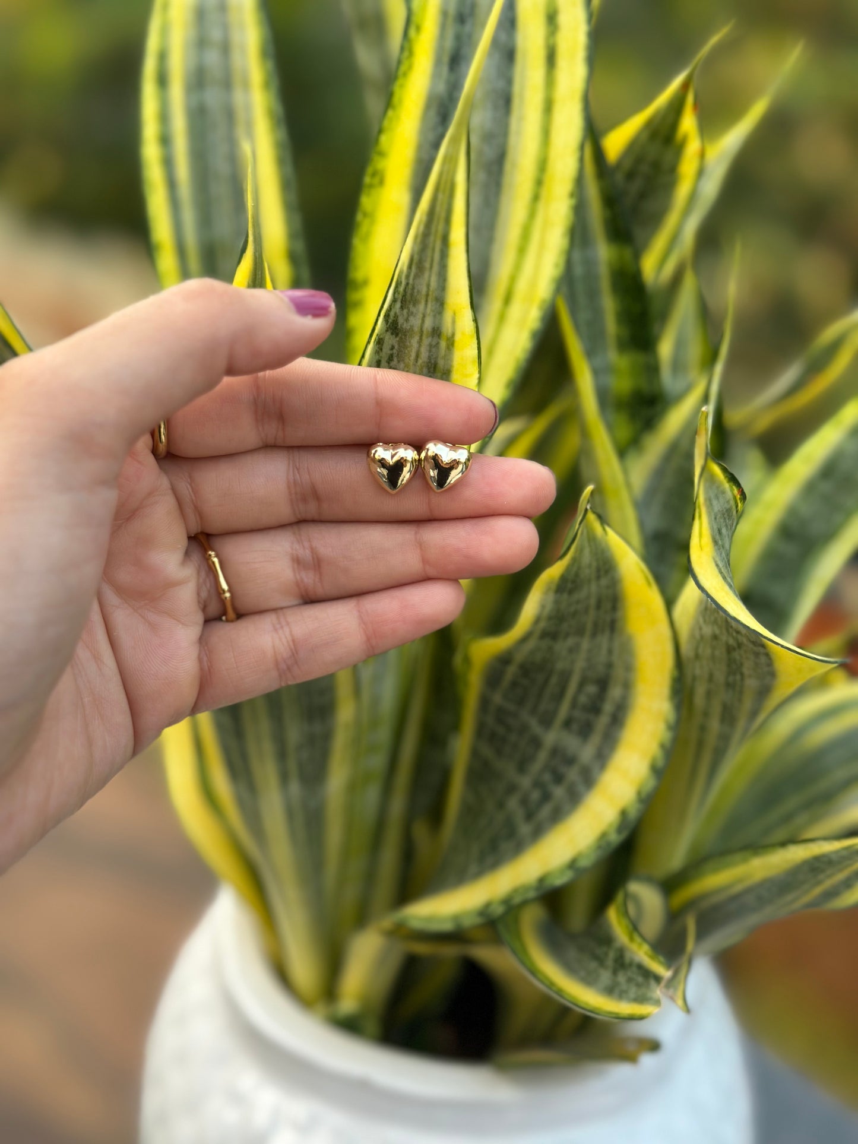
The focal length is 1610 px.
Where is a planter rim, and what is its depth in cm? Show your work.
Position in the image: (412, 1065)
Edge pixels: (227, 989), (652, 1086)
Span in the image = √((652 − 227)² + (1086 − 989)²) = 436 px
Actual span ≈ 17.9 cm
Distance from the camera = focal length × actual span / span in the image = 1610 × 17.9 / 436 = 66.1 cm
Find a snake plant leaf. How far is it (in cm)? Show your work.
Position in the image: (716, 671)
Edge pixels: (671, 870), (706, 413)
Span in the image = √((706 − 671)² + (870 − 413)²) = 458 px
Actual span ≈ 17.1 cm
Distance from the camera = focal length × actual span / span in the image = 1610 × 17.1 / 458 = 60.1 cm
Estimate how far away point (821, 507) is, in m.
0.681
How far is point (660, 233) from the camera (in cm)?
71.3
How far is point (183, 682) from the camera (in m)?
0.638
